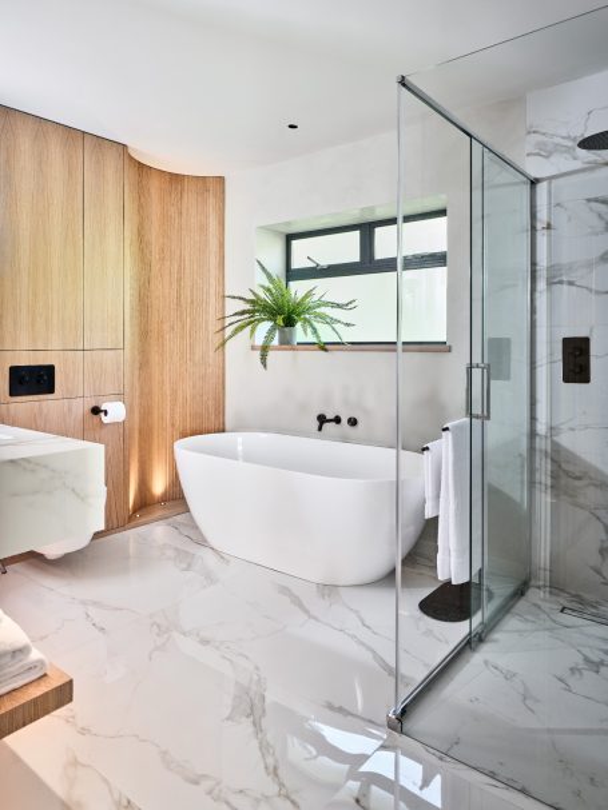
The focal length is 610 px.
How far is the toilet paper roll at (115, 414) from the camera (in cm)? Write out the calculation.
Edges: (100, 415), (126, 415)
Actual size: about 15.1 cm
Apparent size = 126 - 100 = 26 px
Distance = focal length * actual size / apparent size = 610 * 15.1 / 26 = 354.3 cm
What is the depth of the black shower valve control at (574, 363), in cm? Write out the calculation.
Edges: (576, 336), (576, 384)
Actual size: about 13.5 cm
Apparent size = 384 - 336 = 48 px
Distance = focal length * actual size / apparent size = 610 * 13.5 / 48 = 171.6 cm
